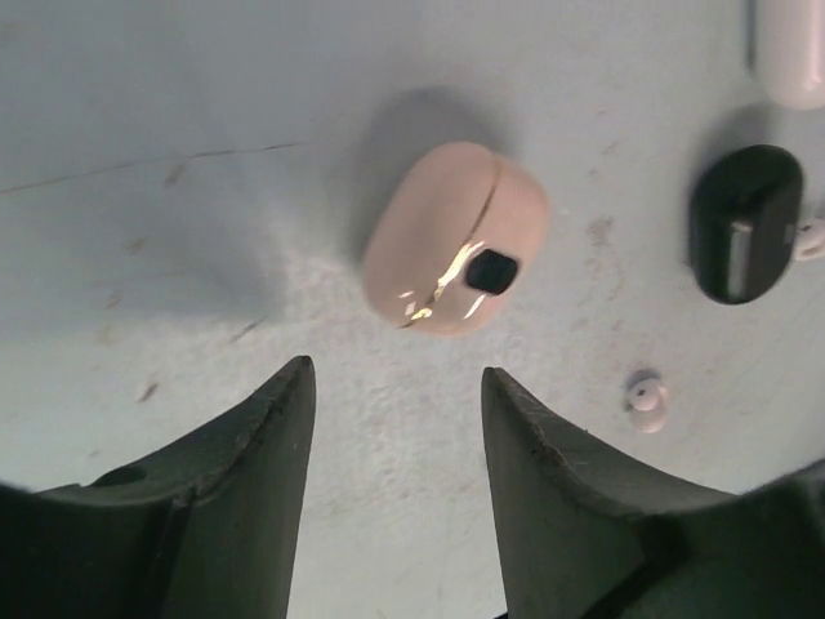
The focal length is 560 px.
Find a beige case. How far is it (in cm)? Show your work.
Position in the image: (456, 239)
Edges: (406, 327), (503, 158)
Apparent size = √((503 - 406)² + (327 - 158)²) = 195 px
True size ≈ 5.0 cm
Distance from the camera = focal length · true size / apparent size = 560 · 5.0 / 195 = 14.4 cm
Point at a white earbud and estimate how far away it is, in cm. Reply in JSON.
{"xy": [821, 236], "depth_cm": 23.8}
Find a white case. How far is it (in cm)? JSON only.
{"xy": [821, 45], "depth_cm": 15.6}
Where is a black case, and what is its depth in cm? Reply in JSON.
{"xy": [744, 223], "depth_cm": 18.7}
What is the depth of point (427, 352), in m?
0.188
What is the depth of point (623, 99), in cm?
16.4
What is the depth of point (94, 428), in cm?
15.0
